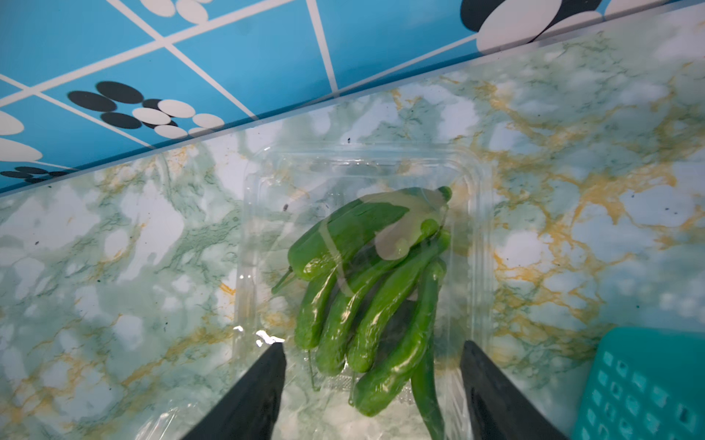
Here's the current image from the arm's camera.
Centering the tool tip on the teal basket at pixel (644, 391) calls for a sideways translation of 12 cm right.
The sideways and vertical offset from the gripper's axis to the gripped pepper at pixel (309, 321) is 3 cm left and 3 cm down.
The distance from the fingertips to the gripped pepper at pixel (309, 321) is 7 cm.
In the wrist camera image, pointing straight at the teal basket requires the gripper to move down.
